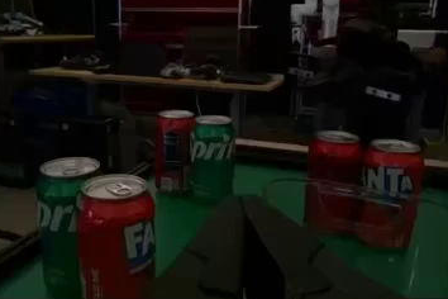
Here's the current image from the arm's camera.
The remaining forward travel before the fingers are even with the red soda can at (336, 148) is 36.3cm.
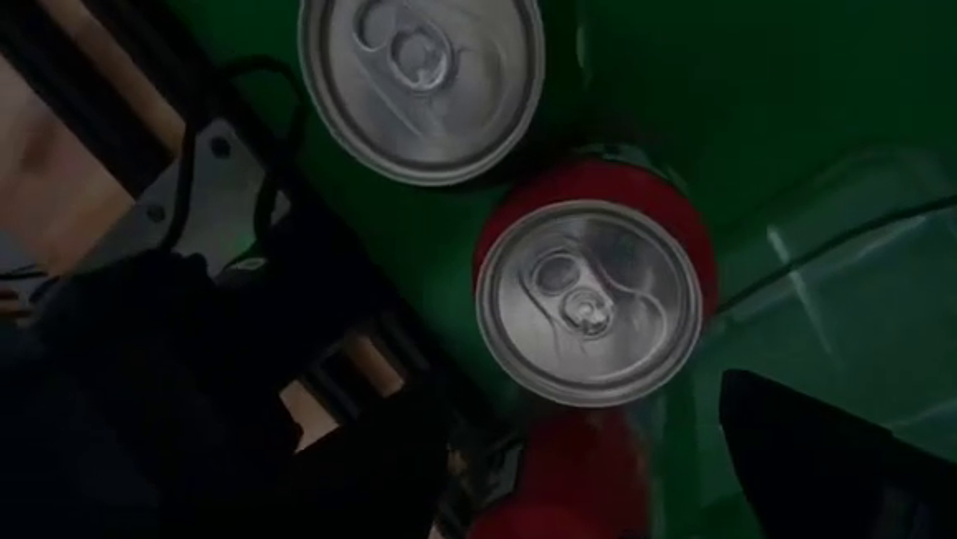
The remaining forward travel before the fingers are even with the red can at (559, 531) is 3.9cm.
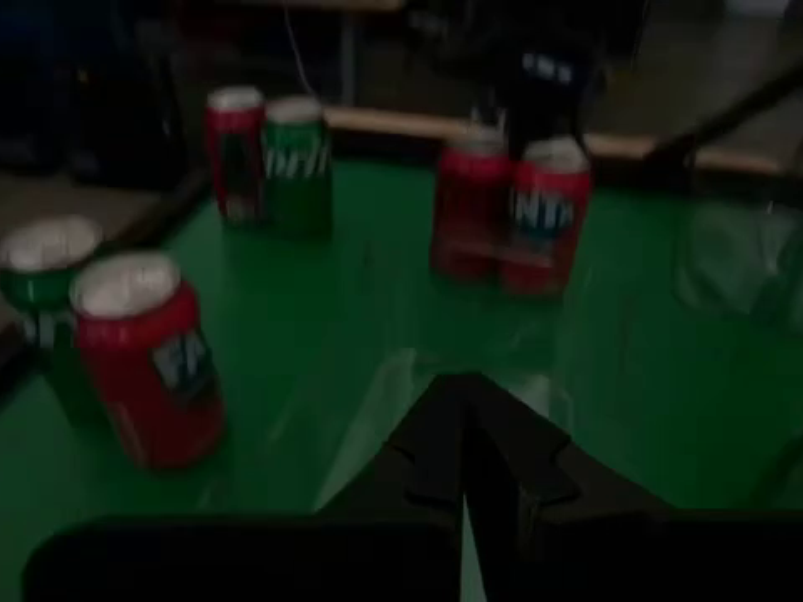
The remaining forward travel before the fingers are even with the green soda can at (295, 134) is 41.8cm.
